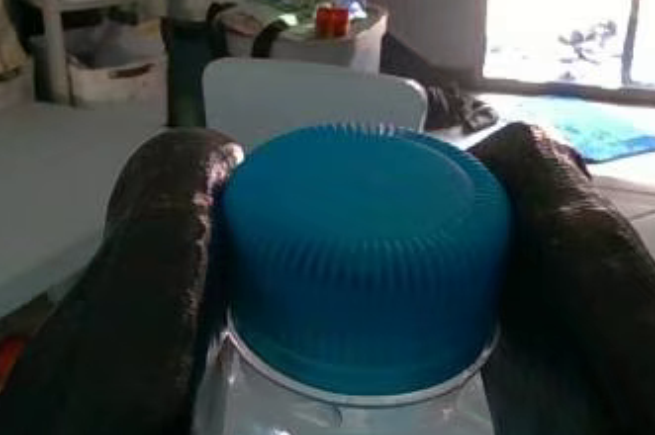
Prompt: What gripper opening do I need for the blue cap seen at <367, 232> in cm?
Response: Around 2.6 centimeters

Prompt: How much distance lies between the bottle seen at <396, 301> and the blue cap seen at <367, 232>, point to point in cm?
Response: Around 0.7 centimeters

